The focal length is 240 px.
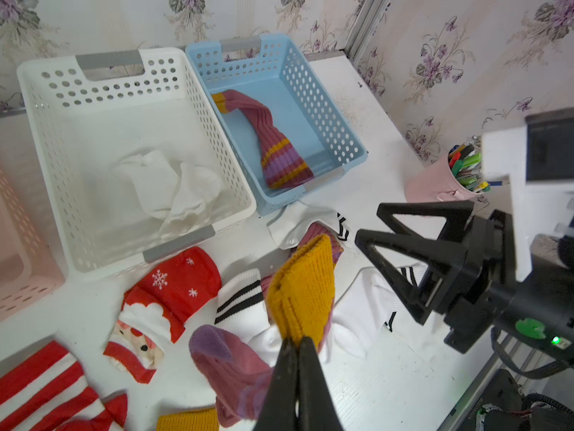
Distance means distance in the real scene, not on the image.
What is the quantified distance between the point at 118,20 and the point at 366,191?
0.50m

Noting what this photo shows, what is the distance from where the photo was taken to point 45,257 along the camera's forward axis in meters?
0.30

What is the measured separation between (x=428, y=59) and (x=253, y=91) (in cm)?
41.2

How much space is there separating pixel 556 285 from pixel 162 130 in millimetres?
513

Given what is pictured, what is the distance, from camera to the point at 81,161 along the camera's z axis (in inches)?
14.96

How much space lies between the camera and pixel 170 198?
36.9 centimetres

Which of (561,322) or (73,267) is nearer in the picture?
(561,322)

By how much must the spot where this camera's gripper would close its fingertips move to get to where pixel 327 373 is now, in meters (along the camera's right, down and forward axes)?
(0.056, 0.169, 0.262)

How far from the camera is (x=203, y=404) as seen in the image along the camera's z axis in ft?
1.03

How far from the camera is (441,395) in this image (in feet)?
1.26

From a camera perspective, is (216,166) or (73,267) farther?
(216,166)

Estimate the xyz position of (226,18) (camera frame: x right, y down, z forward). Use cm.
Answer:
(-11.7, -35.7, 47.0)

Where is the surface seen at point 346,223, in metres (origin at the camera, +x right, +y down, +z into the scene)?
(0.113, 0.014, 0.452)

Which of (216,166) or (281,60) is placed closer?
(216,166)

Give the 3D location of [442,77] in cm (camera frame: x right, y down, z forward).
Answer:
(35.6, -29.5, 53.1)

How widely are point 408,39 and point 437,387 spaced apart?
683mm

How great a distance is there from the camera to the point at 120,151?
1.313 ft

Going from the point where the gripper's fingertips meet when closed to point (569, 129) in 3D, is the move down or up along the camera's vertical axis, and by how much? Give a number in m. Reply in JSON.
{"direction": "up", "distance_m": 0.089}

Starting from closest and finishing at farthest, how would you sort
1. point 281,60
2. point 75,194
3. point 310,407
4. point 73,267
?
1. point 310,407
2. point 73,267
3. point 75,194
4. point 281,60

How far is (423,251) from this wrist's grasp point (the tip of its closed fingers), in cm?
11.4

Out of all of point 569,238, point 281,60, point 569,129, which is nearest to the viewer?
point 569,129

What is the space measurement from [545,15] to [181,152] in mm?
644

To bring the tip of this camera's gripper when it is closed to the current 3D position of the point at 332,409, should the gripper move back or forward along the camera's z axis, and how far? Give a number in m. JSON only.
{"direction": "back", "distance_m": 0.034}

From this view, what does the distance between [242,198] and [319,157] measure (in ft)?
0.67

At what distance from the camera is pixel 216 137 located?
15.13 inches

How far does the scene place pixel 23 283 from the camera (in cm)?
24.8

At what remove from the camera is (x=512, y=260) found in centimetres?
15.0
